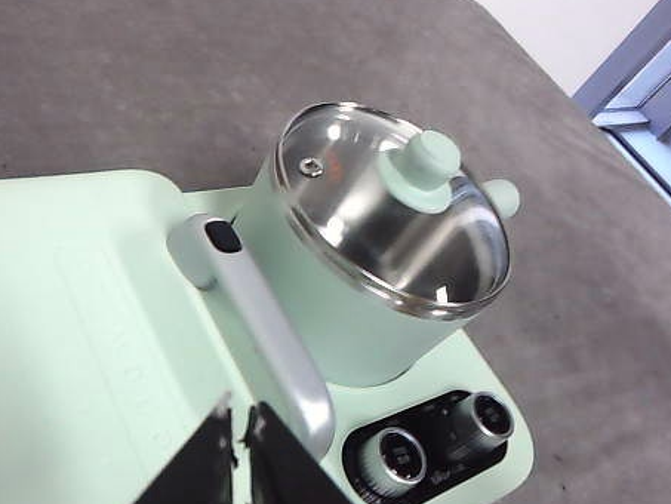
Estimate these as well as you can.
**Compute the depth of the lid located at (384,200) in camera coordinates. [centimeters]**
About 37.0 cm from the camera.

